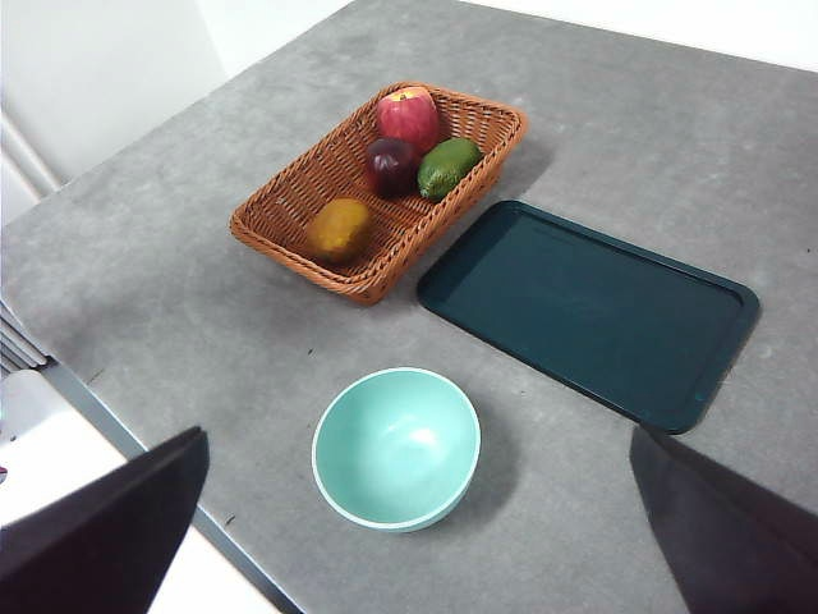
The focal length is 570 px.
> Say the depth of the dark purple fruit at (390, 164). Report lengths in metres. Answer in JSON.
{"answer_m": 0.589}
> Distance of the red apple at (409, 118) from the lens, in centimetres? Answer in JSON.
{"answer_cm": 61.8}
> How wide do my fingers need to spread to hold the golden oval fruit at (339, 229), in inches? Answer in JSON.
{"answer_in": 2.5}
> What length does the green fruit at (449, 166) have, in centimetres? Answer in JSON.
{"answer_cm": 7.5}
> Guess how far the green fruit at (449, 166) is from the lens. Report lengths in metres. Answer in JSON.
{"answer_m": 0.576}
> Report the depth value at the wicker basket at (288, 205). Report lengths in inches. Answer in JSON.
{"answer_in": 23.9}
